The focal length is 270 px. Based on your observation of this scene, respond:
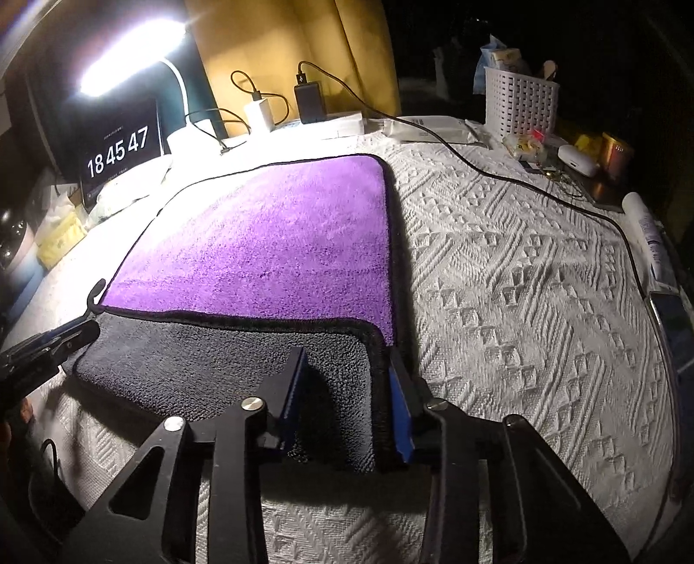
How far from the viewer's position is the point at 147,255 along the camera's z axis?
0.226m

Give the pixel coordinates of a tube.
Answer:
(646,230)

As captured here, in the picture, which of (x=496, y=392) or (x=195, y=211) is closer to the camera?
(x=496, y=392)

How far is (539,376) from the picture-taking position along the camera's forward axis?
107 millimetres

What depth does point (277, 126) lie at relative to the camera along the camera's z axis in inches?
15.02

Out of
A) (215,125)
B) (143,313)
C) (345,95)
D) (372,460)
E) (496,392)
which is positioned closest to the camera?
(372,460)

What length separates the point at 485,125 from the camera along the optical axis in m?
0.346

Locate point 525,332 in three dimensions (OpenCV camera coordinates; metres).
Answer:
(0.104, 0.028, 0.126)

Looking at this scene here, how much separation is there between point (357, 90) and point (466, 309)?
0.400 metres

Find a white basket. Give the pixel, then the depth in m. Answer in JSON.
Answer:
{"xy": [521, 104], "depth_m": 0.242}

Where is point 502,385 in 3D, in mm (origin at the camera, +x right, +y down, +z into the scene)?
(80, 51, 110)

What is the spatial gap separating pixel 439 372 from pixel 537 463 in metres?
0.079

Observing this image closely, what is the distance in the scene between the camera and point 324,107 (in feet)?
1.131

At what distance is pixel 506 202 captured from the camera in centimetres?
20.5

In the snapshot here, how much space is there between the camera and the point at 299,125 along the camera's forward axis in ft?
1.196

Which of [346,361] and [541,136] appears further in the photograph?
[541,136]

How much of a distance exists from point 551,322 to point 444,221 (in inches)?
4.50

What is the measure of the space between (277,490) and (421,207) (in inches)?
8.78

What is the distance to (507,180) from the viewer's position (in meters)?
0.229
